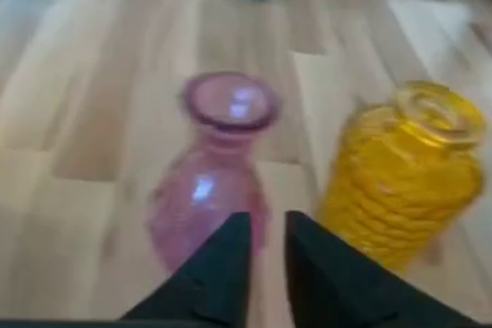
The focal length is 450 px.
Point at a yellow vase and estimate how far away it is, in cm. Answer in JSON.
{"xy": [408, 172], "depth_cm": 20.5}
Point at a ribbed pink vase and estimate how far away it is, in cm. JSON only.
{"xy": [208, 188], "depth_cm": 19.1}
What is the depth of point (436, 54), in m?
0.451
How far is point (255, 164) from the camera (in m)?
0.304
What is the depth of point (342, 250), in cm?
8.2
